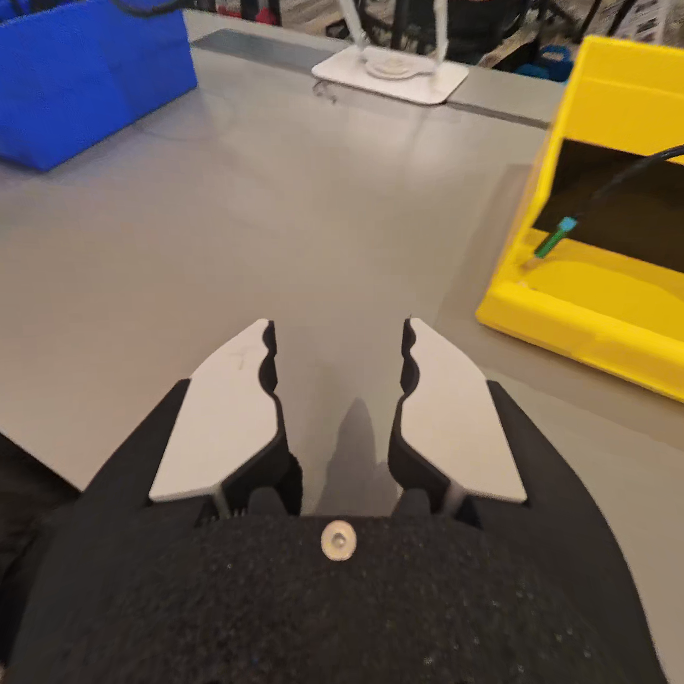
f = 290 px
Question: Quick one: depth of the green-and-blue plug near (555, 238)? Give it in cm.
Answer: 22.5 centimeters.

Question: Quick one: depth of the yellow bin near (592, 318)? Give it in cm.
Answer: 16.5 centimeters.

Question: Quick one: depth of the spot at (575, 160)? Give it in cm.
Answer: 22.3 centimeters.

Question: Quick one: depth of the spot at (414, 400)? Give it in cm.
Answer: 8.3 centimeters.

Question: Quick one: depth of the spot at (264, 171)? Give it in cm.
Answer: 32.5 centimeters.

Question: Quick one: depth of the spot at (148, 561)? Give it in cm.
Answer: 5.0 centimeters.

